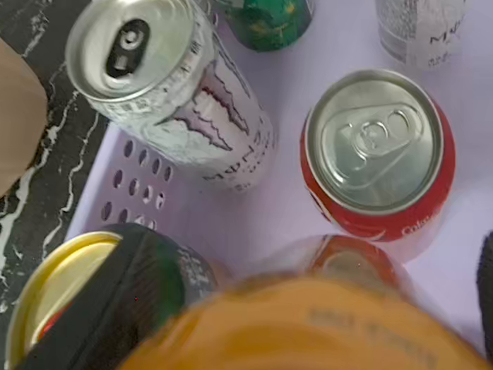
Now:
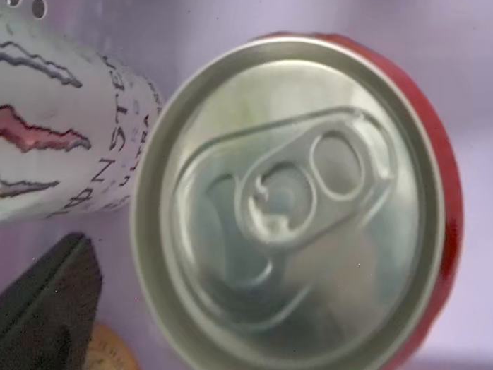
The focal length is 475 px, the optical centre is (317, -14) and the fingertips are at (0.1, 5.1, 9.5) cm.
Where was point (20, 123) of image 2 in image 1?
[232, 104]
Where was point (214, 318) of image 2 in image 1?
[338, 181]
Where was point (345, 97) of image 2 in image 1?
[403, 98]
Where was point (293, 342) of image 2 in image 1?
[373, 195]
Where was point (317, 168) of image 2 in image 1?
[389, 126]
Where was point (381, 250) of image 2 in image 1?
[414, 162]
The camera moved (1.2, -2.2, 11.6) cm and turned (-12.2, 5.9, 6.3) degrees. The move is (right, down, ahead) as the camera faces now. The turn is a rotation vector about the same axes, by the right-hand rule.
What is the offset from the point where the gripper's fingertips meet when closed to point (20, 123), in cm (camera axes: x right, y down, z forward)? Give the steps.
Match in image 1: (232, 104)
Lens distortion: small
Corrected for the turn = (232, 104) rotated by (12.2, -5.9, -6.3) degrees = (192, 13)
Disparity in x = 192 - 20 = 172 px
Pixels from centre = 192 - 317 = -125 px
Depth = (focal length * move right - pixels from centre * move ahead) / disparity = (475 * 1.2 - (-125) * 11.6) / 172 = (570 - (-1450)) / 172 = 2020 / 172 = 11.7 cm
Right of the camera ≈ -7.3 cm
Down from the camera ≈ 3.2 cm
Offset = (right, down, depth) - fingertips = (-7.3, 3.2, 11.7) - (0.1, 5.1, 9.5) = (-7.4, -1.9, 2.2) cm
Between the fingers? no
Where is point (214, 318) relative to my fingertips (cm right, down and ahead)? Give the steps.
Match in image 1: (338, 181)
Lens distortion: small
Corrected for the turn = (338, 181) rotated by (12.2, -5.9, -6.3) degrees = (304, 70)
Disparity in y = 70 - 318 = -248 px
Pixels from centre = 70 - (-14) = 84 px
Depth = (focal length * move down - pixels from centre * move ahead) / disparity = (475 * (-2.2) - 84 * 11.6) / (-248) = (-1045 - 974.4) / (-248) = -2019.4 / (-248) = 8.1 cm
Right of the camera ≈ -1.7 cm
Down from the camera ≈ 5.3 cm
Offset = (right, down, depth) - fingertips = (-1.7, 5.3, 8.1) - (0.1, 5.1, 9.5) = (-1.8, 0.2, -1.4) cm
Between the fingers? yes
